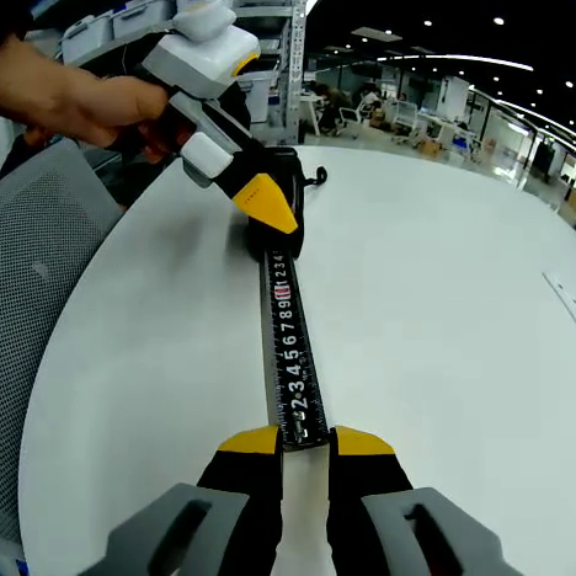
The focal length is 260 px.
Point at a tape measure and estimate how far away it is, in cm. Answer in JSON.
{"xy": [297, 392], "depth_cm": 12.4}
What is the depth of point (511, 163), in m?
3.25
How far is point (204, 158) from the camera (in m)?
0.15
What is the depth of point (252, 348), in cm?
16.5
